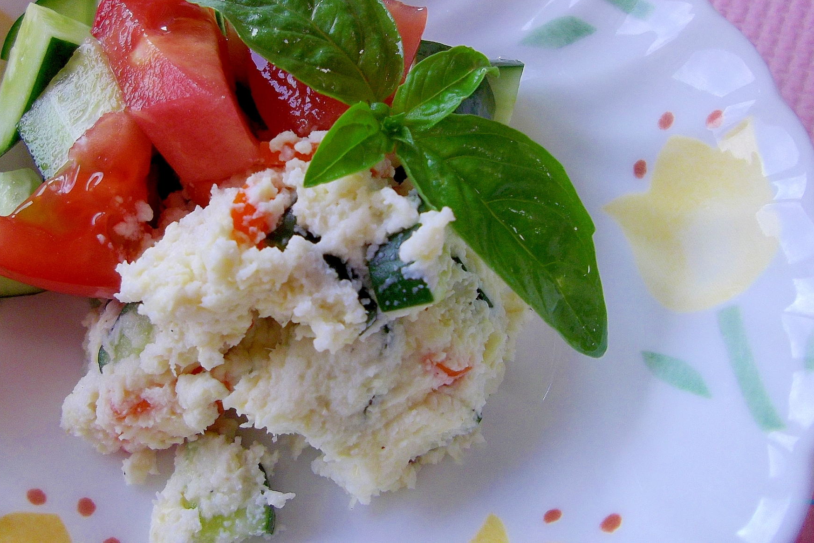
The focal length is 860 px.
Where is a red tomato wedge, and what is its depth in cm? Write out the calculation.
Location: (71, 217)
Opposite edges: (0, 273), (151, 154)
Size in pixels = sqrt((151 - 0)^2 + (273 - 154)^2) = 192 px
Actual size: about 4.3 cm
Distance from the camera = focal length * actual size / size in pixels = 860 * 4.3 / 192 = 19.3 cm
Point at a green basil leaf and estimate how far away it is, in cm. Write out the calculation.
Location: (514, 217)
Opposite edges: (436, 124), (605, 344)
Size in pixels = sqrt((605 - 436)^2 + (344 - 124)^2) = 277 px
Actual size: about 5.6 cm
Distance from the camera = focal length * actual size / size in pixels = 860 * 5.6 / 277 = 17.4 cm
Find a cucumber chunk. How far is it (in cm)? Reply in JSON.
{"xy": [31, 69], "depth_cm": 20.8}
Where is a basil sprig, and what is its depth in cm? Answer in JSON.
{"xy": [418, 128], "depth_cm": 18.0}
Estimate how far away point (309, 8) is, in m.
0.186
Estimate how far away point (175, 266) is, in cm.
17.7
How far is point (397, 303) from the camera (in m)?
0.171
